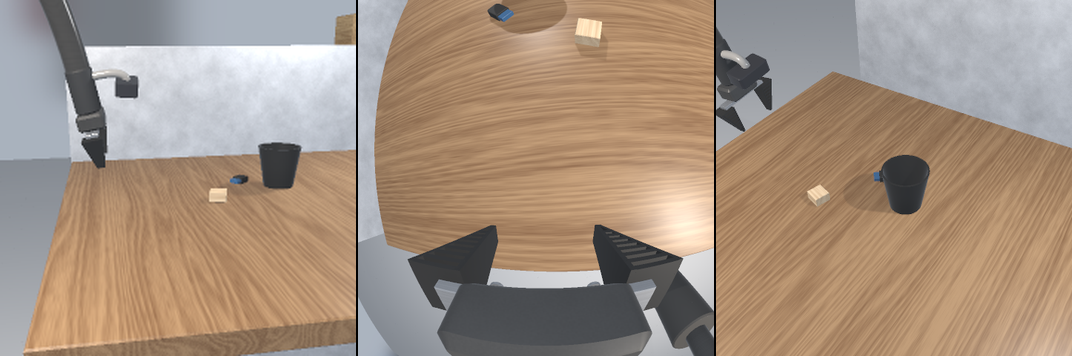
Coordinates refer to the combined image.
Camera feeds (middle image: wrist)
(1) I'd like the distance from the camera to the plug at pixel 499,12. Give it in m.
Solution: 0.169
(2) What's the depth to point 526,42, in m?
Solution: 0.178
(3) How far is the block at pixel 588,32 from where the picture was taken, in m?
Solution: 0.147
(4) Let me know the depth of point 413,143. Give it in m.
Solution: 0.219
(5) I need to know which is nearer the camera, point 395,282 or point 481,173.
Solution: point 481,173
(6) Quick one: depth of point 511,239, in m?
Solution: 0.197
